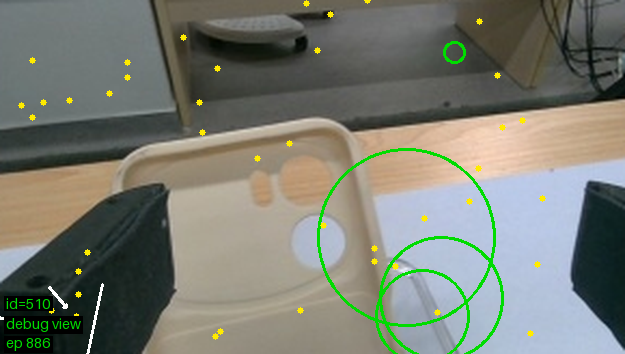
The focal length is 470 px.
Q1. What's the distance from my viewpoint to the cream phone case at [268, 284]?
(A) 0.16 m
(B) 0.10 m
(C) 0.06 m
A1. A

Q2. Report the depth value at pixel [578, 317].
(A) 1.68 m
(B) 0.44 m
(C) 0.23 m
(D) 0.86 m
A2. C

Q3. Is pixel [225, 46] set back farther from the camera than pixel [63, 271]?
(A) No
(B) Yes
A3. B

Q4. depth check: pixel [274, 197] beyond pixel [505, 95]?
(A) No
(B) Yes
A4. A

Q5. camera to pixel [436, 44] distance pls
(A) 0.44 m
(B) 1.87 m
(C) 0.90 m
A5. B

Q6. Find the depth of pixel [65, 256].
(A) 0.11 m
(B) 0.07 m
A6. B

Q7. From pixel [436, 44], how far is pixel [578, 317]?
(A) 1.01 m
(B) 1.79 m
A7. B

